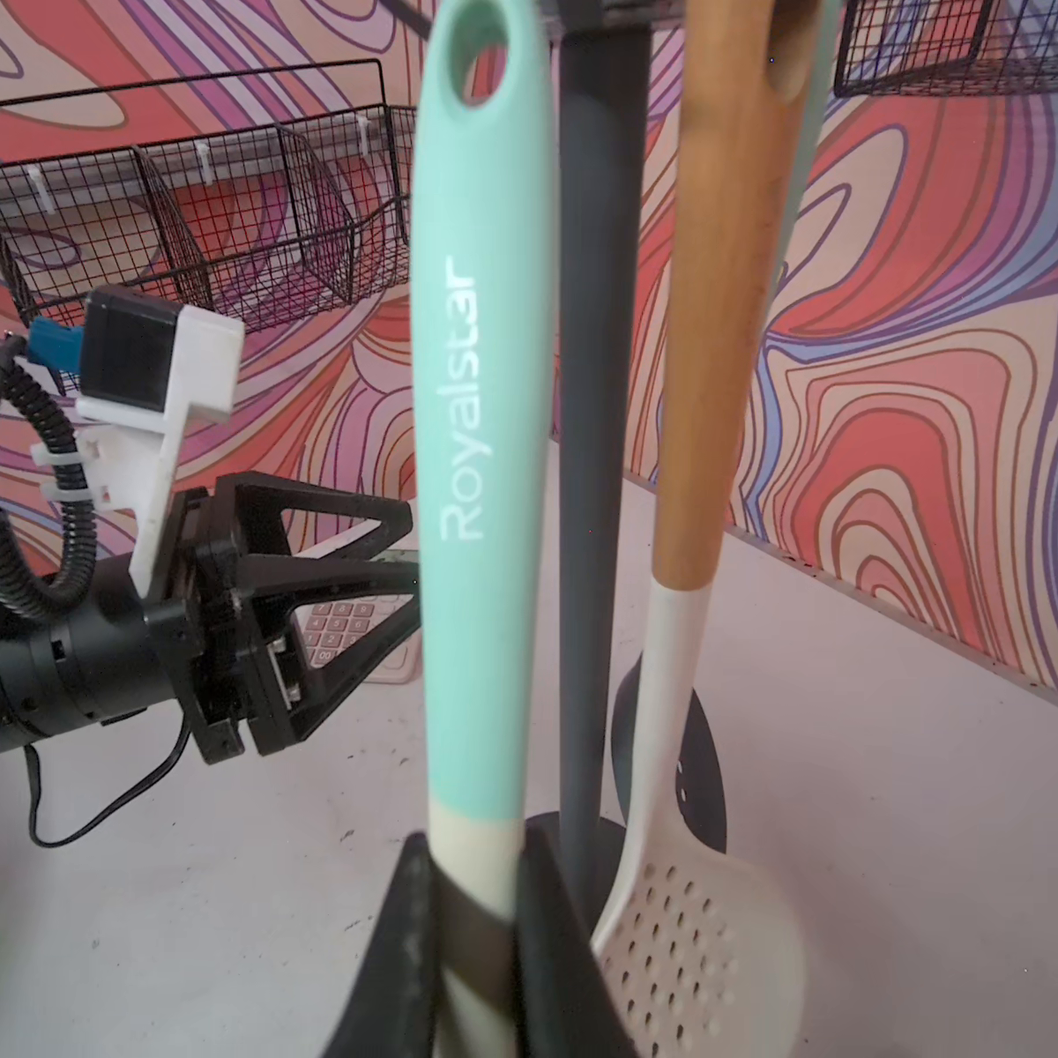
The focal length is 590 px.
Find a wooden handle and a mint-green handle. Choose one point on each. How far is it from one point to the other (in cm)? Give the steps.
Wooden handle: pixel (747, 41), depth ≈ 9.3 cm
Mint-green handle: pixel (482, 211), depth ≈ 6.1 cm
Gap in the image plane ≈ 5.9 cm
Depth gap = 9.3 − 6.1 = 3.2 cm
Total distance = √(gap in the image plane² + depth gap²) = √(5.9² + 3.2²) = 6.7 cm
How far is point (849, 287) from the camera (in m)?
0.51
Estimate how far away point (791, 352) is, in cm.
56.5
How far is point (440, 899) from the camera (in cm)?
7.7
